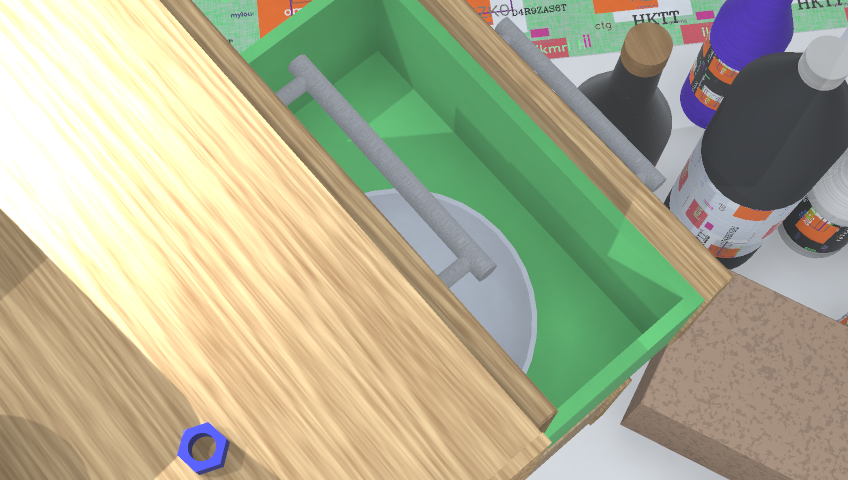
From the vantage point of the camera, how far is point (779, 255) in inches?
40.03

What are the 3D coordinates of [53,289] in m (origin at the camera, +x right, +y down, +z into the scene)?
(-0.143, 0.019, 0.458)

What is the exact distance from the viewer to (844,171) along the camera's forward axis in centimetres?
91.0

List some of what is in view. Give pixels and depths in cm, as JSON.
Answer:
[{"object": "bottle", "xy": [764, 148], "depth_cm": 78.7}]

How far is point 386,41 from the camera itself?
2.458 feet

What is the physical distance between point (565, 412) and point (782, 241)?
0.48m

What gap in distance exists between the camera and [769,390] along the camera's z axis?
882mm

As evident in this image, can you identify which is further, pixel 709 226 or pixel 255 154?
pixel 709 226

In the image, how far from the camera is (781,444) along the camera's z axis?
0.87 metres

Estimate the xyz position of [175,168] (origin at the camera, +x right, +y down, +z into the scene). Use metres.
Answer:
(-0.099, -0.028, 0.474)

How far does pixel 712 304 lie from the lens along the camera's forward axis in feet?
2.96

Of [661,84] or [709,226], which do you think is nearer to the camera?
[709,226]

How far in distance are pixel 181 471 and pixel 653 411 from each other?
0.52m

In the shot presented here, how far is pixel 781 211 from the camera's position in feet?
2.86

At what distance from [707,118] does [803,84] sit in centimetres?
29.0

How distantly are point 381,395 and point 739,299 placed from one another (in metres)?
0.53

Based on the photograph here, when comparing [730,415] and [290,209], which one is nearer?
[290,209]

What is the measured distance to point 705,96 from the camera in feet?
3.30
